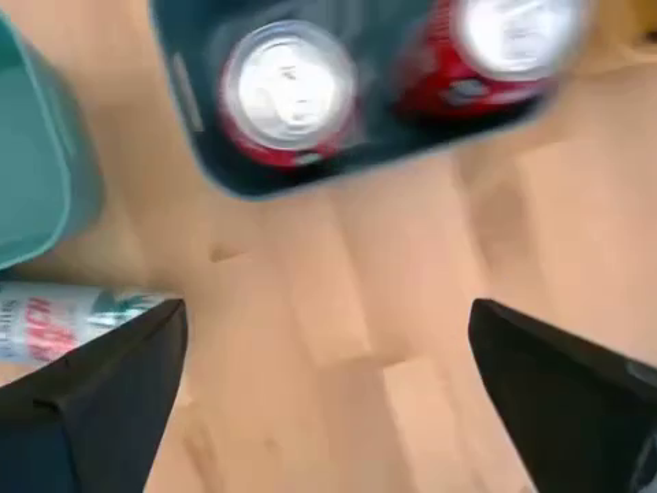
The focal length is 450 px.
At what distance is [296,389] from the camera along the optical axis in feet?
1.10

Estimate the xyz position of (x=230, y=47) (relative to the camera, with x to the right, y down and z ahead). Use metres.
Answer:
(-0.067, -0.136, 0.298)

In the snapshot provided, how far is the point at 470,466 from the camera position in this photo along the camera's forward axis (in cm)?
35.6

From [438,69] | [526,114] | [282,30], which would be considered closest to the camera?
[282,30]

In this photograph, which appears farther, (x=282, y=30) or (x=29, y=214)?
(x=29, y=214)

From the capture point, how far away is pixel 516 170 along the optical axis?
332mm

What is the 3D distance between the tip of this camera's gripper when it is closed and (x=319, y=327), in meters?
0.23

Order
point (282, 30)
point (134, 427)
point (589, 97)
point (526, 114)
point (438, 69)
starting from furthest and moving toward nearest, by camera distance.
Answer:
point (589, 97) > point (526, 114) > point (438, 69) > point (282, 30) > point (134, 427)

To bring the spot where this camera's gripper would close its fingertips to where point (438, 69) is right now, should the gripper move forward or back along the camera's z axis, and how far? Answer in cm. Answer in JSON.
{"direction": "forward", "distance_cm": 11.0}

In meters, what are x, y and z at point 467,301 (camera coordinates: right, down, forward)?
(0.103, 0.042, 0.340)

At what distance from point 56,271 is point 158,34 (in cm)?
19.0

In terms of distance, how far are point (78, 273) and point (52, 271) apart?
0.02 m

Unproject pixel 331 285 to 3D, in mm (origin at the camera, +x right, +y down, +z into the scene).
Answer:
(2, 29, 328)

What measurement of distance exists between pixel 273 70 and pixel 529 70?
4.38 inches

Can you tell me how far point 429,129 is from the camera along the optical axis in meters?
0.29

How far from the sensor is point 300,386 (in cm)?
33.5

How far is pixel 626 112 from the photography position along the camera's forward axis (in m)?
0.34

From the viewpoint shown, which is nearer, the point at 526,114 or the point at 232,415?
the point at 526,114

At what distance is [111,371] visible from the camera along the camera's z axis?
65mm

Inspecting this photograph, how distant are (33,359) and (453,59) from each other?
0.963 ft

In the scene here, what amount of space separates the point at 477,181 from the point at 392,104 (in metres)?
0.08

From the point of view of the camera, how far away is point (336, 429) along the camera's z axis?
34.2 cm

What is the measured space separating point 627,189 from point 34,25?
1.442 feet

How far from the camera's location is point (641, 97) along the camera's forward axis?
13.19 inches

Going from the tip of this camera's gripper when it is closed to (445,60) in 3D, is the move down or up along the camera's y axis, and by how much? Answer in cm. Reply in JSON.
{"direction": "up", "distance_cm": 10.5}

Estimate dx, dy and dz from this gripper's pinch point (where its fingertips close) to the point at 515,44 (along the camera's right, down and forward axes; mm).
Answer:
(78, -106, 87)

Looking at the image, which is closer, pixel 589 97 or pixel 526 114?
pixel 526 114
